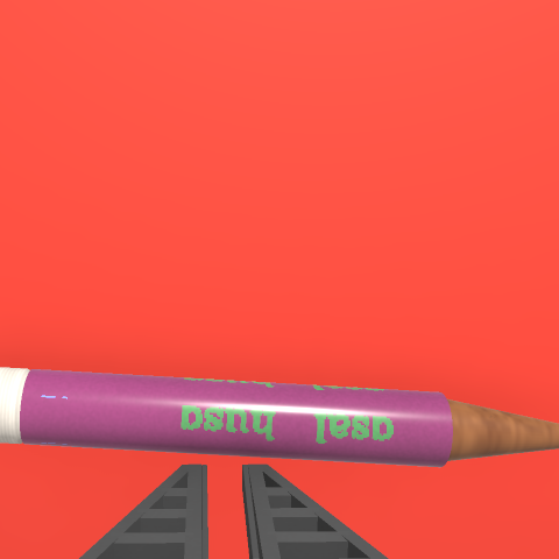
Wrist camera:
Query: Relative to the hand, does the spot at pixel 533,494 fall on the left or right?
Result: Right
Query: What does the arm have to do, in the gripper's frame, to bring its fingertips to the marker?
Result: Right 0.1 in, up 0.5 in, back 0.1 in
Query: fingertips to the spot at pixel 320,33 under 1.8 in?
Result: No
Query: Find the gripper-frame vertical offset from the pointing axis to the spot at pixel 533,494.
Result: Down 0.5 in
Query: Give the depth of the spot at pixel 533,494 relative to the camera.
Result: 6.0 in
